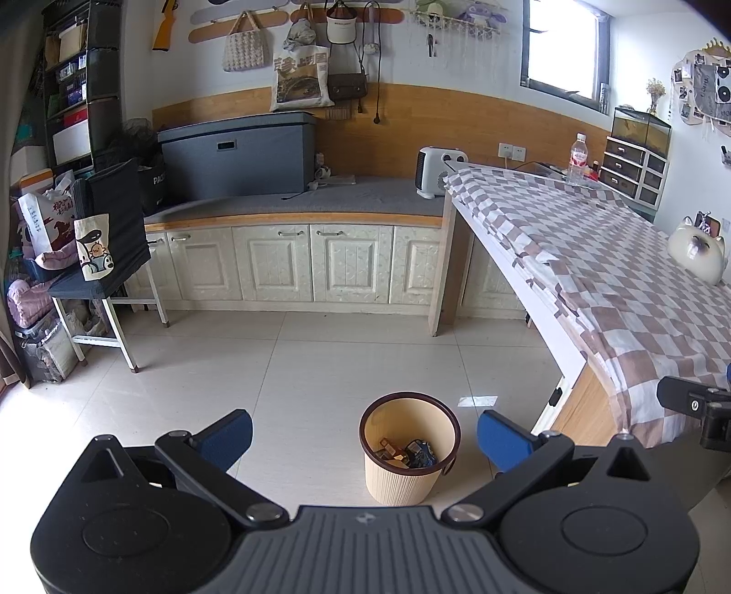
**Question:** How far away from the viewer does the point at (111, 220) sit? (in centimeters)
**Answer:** About 93.5 centimeters.

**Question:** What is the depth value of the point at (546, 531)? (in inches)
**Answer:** About 2.0 inches.

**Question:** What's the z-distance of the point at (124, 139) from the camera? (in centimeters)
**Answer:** About 112.8 centimeters.

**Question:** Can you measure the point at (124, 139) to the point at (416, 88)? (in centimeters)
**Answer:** About 147.6 centimeters.

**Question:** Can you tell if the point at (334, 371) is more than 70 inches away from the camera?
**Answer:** No.

